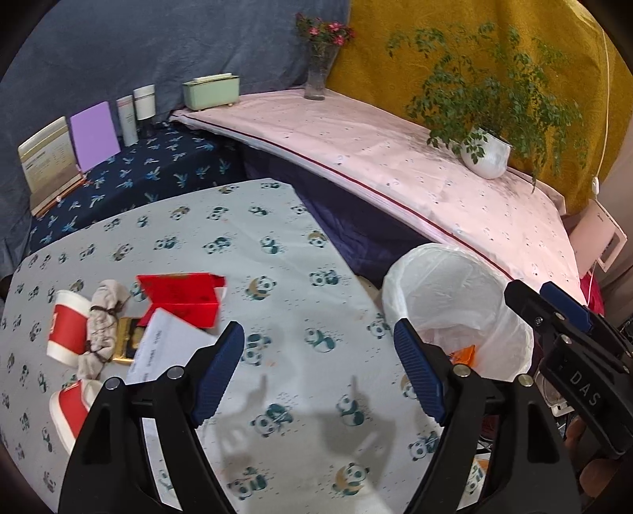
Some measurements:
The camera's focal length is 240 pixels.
Input: distance camera the spot at pixel [370, 87]
Round it.
Output: 89 centimetres
Input: distance camera the spot at pixel [388, 107]
Round it.
Output: 91 centimetres
Input: distance camera the spot at pixel [462, 335]
Round it.
Output: 40 centimetres
Input: distance camera the spot at pixel [310, 257]
Round it.
Output: 32 centimetres
Input: distance camera the spot at pixel [130, 207]
Round it.
Output: 47 centimetres
Input: distance camera the spot at pixel [370, 395]
Round it.
Output: 20 centimetres
